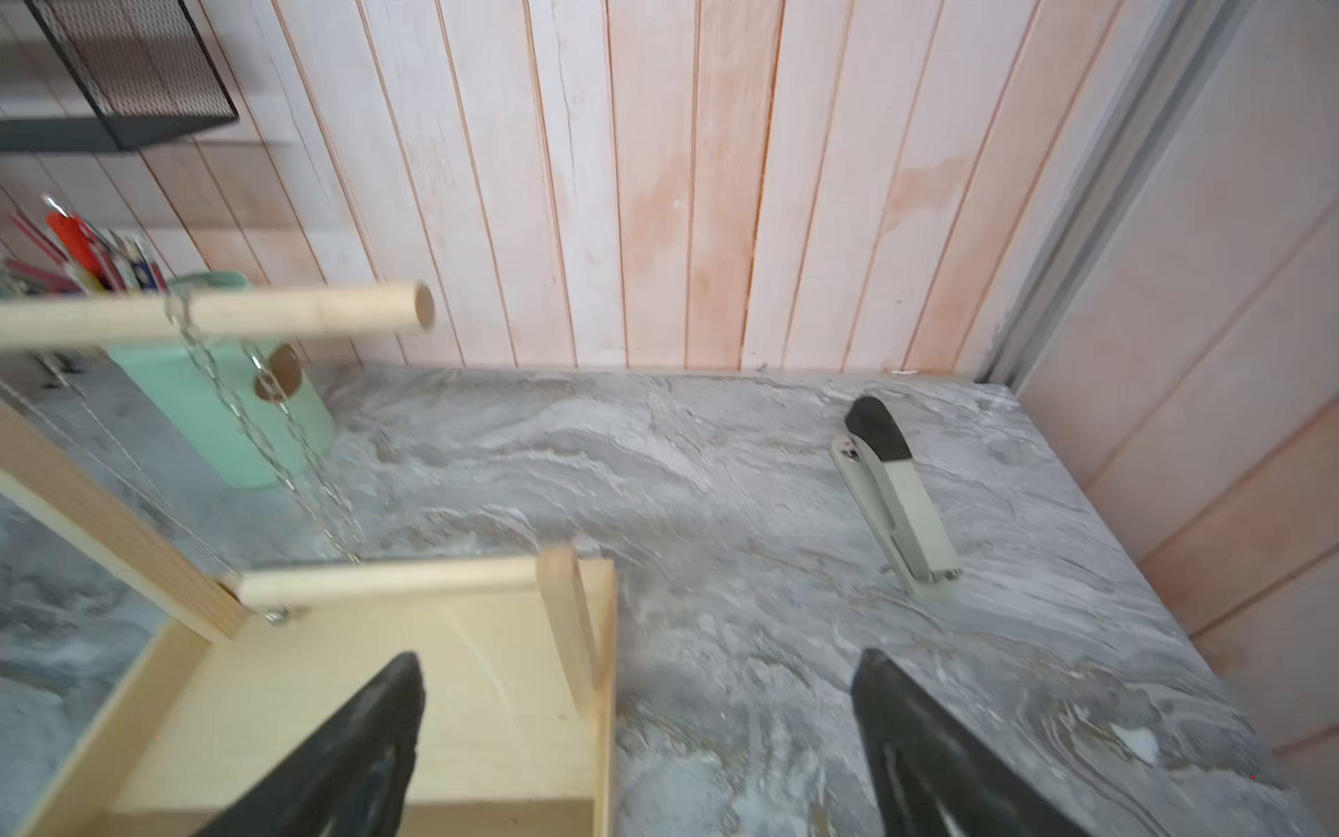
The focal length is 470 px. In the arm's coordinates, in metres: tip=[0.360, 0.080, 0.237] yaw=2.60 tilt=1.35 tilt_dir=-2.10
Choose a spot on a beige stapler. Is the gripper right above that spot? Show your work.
Beige stapler: at (872, 455)
Going straight down, the gripper lands: below the picture
Error right in the picture ≈ 0.177 m
Error up in the picture ≈ 0.239 m
Picture right, in the arm's axes = (cos(yaw), sin(yaw)) = (cos(2.60), sin(2.60)) = (-0.857, 0.516)
Picture up, in the arm's axes = (-sin(yaw), cos(yaw)) = (-0.516, -0.857)
Move = error right × picture right + error up × picture up = 0.177 × (-0.857, 0.516) + 0.239 × (-0.516, -0.857) = (-0.275, -0.113) m
New position = tip + move = (0.360, 0.080) + (-0.275, -0.113) = (0.085, -0.033) m
Distance to move = √((-0.275)² + (-0.113)²) = 0.297 m
Lined up (within 0.02 m)? 0.297 ≥ 0.02, so no
